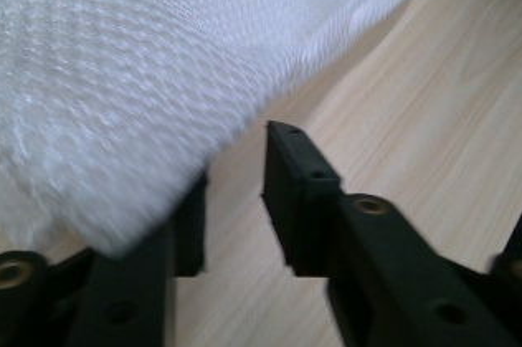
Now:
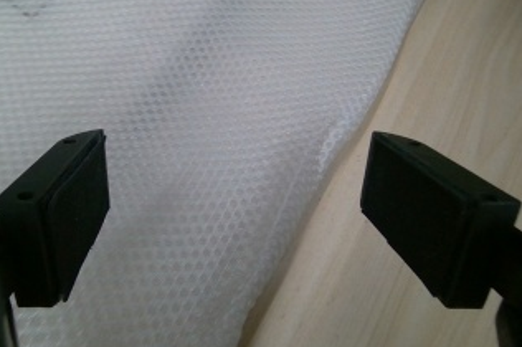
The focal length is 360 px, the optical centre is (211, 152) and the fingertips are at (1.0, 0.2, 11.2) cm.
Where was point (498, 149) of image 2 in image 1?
[476, 76]
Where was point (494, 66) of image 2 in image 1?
[487, 17]
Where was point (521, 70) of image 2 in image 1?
[507, 24]
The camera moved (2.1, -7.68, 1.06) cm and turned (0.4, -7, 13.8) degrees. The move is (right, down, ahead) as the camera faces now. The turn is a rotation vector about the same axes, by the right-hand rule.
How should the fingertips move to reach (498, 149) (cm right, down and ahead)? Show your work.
In image 1: (476, 76)
Lens distortion: small
Without the rotation = (476, 76) rotated by (-0.4, 7, -13.8) degrees = (520, -2)
Disparity in y = -2 − 149 = -151 px
Pixels from centre = -2 − 152 = -154 px
Depth = (focal length × move down − pixels from centre × move ahead) ÷ disparity = (360 × (-7.68) − (-154) × 1.06) ÷ (-151) = (-2764.8 − (-163.24)) ÷ (-151) = -2601.56 ÷ (-151) = 17.2 cm
Right of the camera ≈ 13.9 cm
Down from the camera ≈ -0.1 cm
From the fingertips = (right, down, depth) − fingertips = (13.9, -0.1, 17.2) − (1.0, 0.2, 11.2) = (12.9, -0.3, 6.0) cm
Between the fingers? no
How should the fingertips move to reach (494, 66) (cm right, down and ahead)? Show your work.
In image 1: (487, 17)
Lens distortion: small
Without the rotation = (487, 17) rotated by (-0.4, 7, -13.8) degrees = (517, -68)
Disparity in y = -68 − 66 = -134 px
Pixels from centre = -68 − 152 = -220 px
Depth = (focal length × move down − pixels from centre × move ahead) ÷ disparity = (360 × (-7.68) − (-220) × 1.06) ÷ (-134) = (-2764.8 − (-233.2)) ÷ (-134) = -2531.6 ÷ (-134) = 18.9 cm
Right of the camera = (x − centre x) × depth ÷ focal length = (494 − 211) × 18.9 ÷ 360 = 14.9 cm
Down from the camera = (y − centre y) × depth ÷ focal length = (66 − 152) × 18.9 ÷ 360 = -4.5 cm
From the fingertips = (right, down, depth) − fingertips = (14.9, -4.5, 18.9) − (1.0, 0.2, 11.2) = (13.9, -4.7, 7.7) cm
Between the fingers? no
